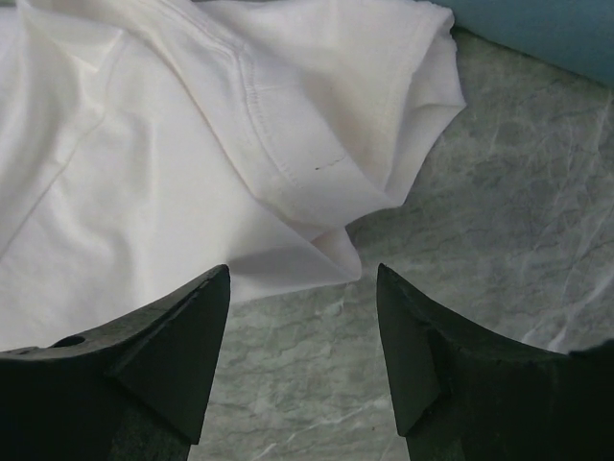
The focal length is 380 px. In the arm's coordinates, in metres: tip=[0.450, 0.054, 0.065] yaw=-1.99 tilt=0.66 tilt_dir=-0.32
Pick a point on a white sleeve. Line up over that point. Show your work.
White sleeve: at (288, 125)
Spot straight below the gripper: (306, 262)
Error right in the image ≈ -0.006 m
Error up in the image ≈ 0.058 m
Image right, in the arm's axes = (cos(yaw), sin(yaw)) = (cos(-1.99), sin(-1.99)) = (-0.407, -0.913)
Image up, in the arm's axes = (-sin(yaw), cos(yaw)) = (0.913, -0.407)
Move = error right × image right + error up × image up = -0.006 × (-0.407, -0.913) + 0.058 × (0.913, -0.407) = (0.055, -0.018) m
Goal = tip + move = (0.450, 0.054) + (0.055, -0.018) = (0.505, 0.036) m
Distance to move = √(0.055² + (-0.018)²) = 0.058 m
Lined up before the move (within 0.02 m)? 0.058 ≥ 0.02, so no
